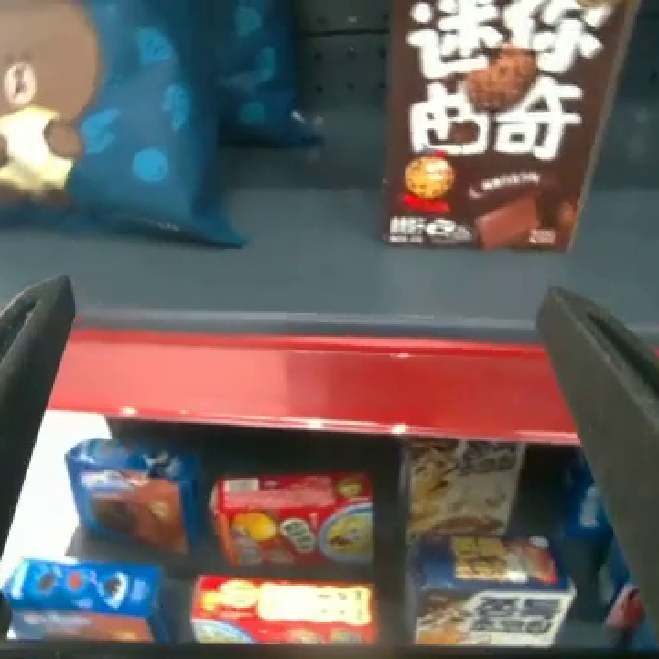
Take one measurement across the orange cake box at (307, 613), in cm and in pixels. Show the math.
Physical size ~ 15.2 cm
Opposite edges: (193, 608), (374, 616)
Size in pixels = sqrt((374 - 193)**2 + (616 - 608)**2) = 181 px
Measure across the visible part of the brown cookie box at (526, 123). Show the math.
Physical size ~ 9.0 cm
Opposite edges: (388, 119), (602, 126)
Size in pixels = sqrt((602 - 388)**2 + (126 - 119)**2) = 214 px
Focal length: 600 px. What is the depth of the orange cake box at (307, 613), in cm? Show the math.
Distance = focal length * physical size / size in pixels = 600 * 15.2 / 181 = 50.4 cm
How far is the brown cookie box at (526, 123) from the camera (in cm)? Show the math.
Distance = focal length * physical size / size in pixels = 600 * 9.0 / 214 = 25.2 cm
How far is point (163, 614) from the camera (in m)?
0.533
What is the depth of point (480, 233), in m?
0.295
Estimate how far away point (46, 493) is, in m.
0.726
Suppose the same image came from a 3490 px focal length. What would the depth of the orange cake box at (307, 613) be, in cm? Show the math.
Distance = focal length * physical size / size in pixels = 3490 * 15.2 / 181 = 293.1 cm
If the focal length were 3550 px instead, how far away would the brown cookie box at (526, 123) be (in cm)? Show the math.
Distance = focal length * physical size / size in pixels = 3550 * 9.0 / 214 = 149.3 cm
